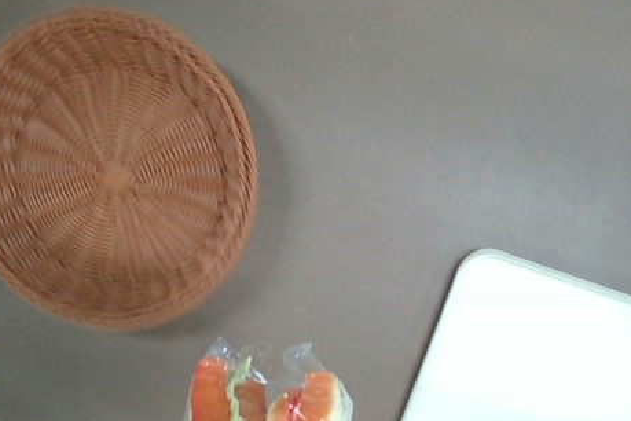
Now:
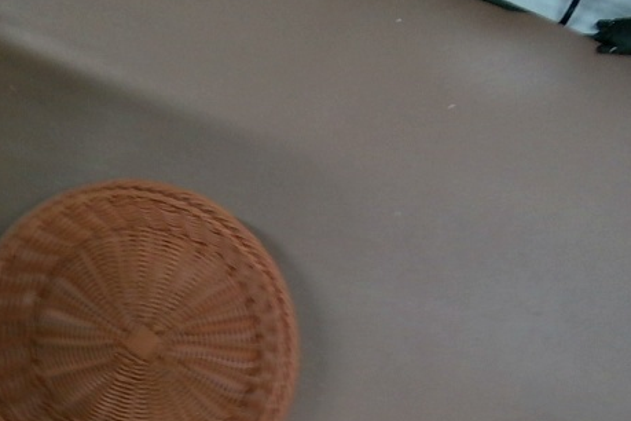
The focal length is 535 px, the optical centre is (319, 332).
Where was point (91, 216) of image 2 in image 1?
[56, 52]
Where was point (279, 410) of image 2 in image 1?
[242, 229]
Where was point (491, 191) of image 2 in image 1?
[440, 15]
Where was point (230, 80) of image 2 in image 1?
out of view
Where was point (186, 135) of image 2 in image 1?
out of view
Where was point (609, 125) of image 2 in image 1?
out of view
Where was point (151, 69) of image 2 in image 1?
out of view
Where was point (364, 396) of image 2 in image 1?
[327, 226]
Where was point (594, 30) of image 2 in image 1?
out of view
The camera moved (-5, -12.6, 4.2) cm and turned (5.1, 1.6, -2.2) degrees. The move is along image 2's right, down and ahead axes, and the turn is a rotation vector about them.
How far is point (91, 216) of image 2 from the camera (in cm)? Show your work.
Match in image 1: (56, 52)
Lens distortion: small
With the camera's turn undone = (56, 52) rotated by (-5.1, -1.6, 2.2) degrees = (59, 97)
Parallax in y = 97 - 216 = -119 px
Pixels from centre = 97 - 332 = -235 px
Depth = (focal length · move down - pixels from centre · move ahead) / parallax = (535 · (-12.6) - (-235) · 4.2) / (-119) = (-6741 - (-987)) / (-119) = -5754 / (-119) = 48.4 cm
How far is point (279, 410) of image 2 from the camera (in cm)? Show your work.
Match in image 1: (242, 229)
Lens distortion: small
With the camera's turn undone = (242, 229) rotated by (-5.1, -1.6, 2.2) degrees = (231, 274)
Parallax in y = 274 - 410 = -136 px
Pixels from centre = 274 - 332 = -58 px
Depth = (focal length · move down - pixels from centre · move ahead) / parallax = (535 · (-12.6) - (-58) · 4.2) / (-136) = (-6741 - (-243.6)) / (-136) = -6497.4 / (-136) = 47.8 cm
